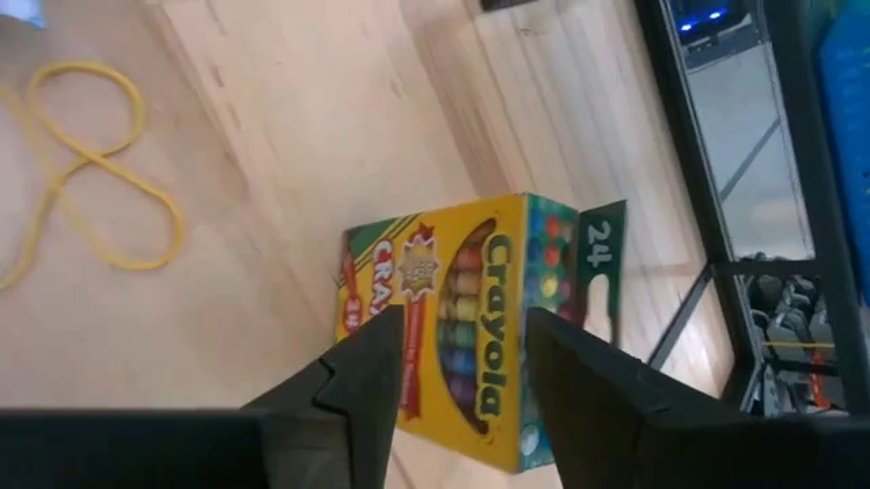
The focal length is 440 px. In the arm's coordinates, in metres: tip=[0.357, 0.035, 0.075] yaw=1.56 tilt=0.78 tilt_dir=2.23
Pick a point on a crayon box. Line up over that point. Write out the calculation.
Crayon box: pixel (469, 262)
Spot straight below the gripper: (321, 308)
Gap right in the image ≈ 0.011 m
Gap up in the image ≈ 0.016 m
Image right, in the arm's axes = (cos(yaw), sin(yaw)) = (cos(1.56), sin(1.56)) = (0.011, 1.000)
Image up, in the arm's axes = (-sin(yaw), cos(yaw)) = (-1.000, 0.011)
Move = gap right × image right + gap up × image up = 0.011 × (0.011, 1.000) + 0.016 × (-1.000, 0.011) = (-0.016, 0.011) m
Goal = tip + move = (0.357, 0.035) + (-0.016, 0.011) = (0.341, 0.046) m
Length of the move = √((-0.016)² + 0.011²) = 0.019 m
Lined up before the move (within 0.02 m)? 0.019 < 0.02, so yes
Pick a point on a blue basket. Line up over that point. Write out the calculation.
Blue basket: pixel (844, 53)
Spot straight below the gripper: (321, 308)
Gap right in the image ≈ 0.142 m
Gap up in the image ≈ 0.097 m
Image right, in the arm's axes = (cos(yaw), sin(yaw)) = (cos(1.56), sin(1.56)) = (0.011, 1.000)
Image up, in the arm's axes = (-sin(yaw), cos(yaw)) = (-1.000, 0.011)
Move = gap right × image right + gap up × image up = 0.142 × (0.011, 1.000) + 0.097 × (-1.000, 0.011) = (-0.095, 0.143) m
Goal = tip + move = (0.357, 0.035) + (-0.095, 0.143) = (0.262, 0.178) m
Length of the move = √((-0.095)² + 0.143²) = 0.172 m
Lined up before the move (within 0.02 m)? 0.172 ≥ 0.02, so no
